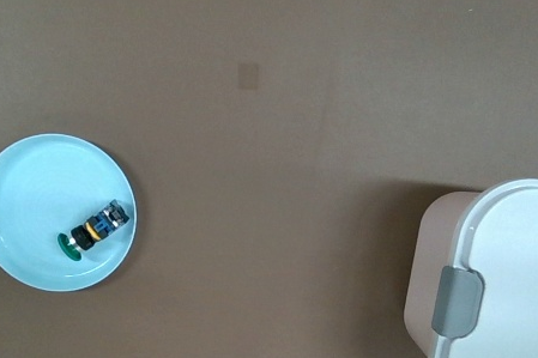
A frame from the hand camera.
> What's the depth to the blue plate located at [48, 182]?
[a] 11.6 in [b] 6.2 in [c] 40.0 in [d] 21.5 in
[d] 21.5 in
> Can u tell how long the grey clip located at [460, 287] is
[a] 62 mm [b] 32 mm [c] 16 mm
[a] 62 mm
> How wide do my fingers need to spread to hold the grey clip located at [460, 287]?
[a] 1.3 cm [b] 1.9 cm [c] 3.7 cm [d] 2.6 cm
[c] 3.7 cm
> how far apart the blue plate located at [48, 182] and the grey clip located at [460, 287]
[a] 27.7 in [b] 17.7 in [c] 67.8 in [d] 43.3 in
[b] 17.7 in
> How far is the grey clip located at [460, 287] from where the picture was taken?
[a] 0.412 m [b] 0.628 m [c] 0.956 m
[a] 0.412 m
